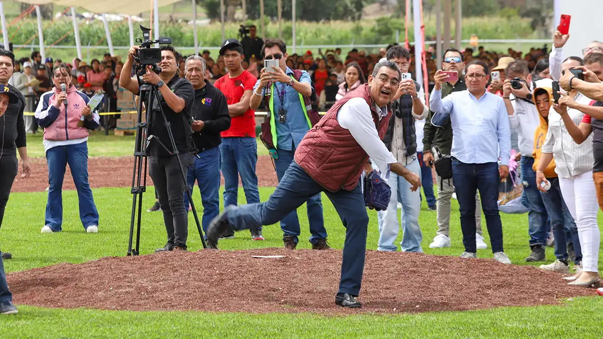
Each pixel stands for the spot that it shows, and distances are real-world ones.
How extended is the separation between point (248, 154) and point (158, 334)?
32.8 feet

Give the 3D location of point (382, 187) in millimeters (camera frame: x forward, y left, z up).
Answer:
(13693, -689, -153)

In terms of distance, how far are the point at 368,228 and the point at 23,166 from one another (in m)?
6.82

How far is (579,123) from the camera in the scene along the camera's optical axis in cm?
1546

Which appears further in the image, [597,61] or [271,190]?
[271,190]

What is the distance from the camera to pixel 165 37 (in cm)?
1677

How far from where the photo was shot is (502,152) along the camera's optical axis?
60.6ft

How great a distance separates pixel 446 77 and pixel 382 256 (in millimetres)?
2297

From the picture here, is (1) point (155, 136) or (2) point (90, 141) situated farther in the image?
(2) point (90, 141)

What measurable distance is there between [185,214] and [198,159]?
290 centimetres

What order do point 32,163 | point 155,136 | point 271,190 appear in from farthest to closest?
point 32,163, point 271,190, point 155,136

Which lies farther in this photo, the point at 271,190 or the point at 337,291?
the point at 271,190

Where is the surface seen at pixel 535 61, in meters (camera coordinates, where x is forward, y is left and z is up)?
(57.32, -8.33, 3.84)

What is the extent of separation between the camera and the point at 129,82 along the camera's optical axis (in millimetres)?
16758

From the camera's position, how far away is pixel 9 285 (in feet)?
48.4

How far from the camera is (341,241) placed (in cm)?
2123

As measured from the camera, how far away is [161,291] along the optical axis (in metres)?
13.9

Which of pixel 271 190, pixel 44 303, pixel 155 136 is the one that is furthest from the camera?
pixel 271 190

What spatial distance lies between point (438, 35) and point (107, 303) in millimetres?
30599

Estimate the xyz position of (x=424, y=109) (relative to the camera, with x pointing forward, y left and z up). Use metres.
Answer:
(18.37, -1.40, 0.68)

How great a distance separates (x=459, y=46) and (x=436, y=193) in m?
14.9

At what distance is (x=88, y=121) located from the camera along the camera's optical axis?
21444mm

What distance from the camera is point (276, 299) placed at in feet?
45.1
